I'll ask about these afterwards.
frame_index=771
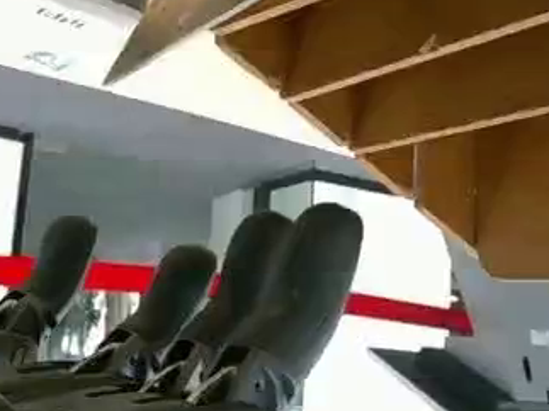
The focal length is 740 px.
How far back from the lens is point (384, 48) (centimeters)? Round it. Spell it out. Seventeen centimetres
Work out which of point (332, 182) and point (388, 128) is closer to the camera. Point (388, 128)
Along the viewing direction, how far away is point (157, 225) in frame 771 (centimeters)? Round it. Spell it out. Four hundred thirty-three centimetres
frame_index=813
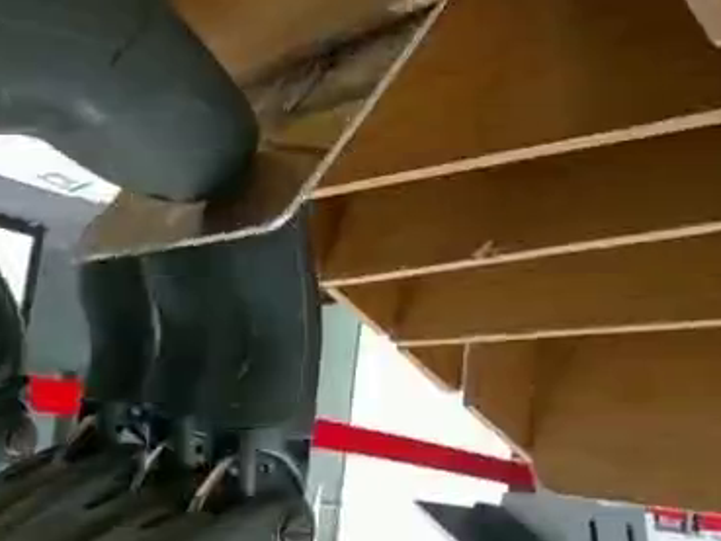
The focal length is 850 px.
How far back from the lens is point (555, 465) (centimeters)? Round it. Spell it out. Twenty-two centimetres
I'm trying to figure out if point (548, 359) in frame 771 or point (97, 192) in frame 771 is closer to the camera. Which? Point (548, 359) in frame 771
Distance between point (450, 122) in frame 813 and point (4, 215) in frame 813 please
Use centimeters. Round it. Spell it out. Three hundred fifty-six centimetres
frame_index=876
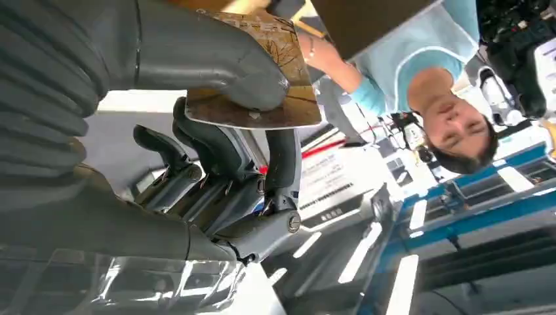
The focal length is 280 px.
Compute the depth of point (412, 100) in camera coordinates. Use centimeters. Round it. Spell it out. Eighty-nine centimetres
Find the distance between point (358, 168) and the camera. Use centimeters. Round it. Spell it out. Seven hundred thirty-one centimetres
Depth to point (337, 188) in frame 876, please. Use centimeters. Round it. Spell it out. Seven hundred forty-nine centimetres
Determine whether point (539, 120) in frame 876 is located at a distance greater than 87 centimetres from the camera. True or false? True
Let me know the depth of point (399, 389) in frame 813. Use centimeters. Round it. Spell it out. Three hundred seventy-seven centimetres
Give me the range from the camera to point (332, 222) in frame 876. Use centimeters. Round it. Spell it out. Seven hundred fifty-seven centimetres
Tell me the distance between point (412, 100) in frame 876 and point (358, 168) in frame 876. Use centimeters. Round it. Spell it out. Six hundred sixty-five centimetres
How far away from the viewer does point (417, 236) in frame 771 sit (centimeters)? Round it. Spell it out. Four hundred eleven centimetres
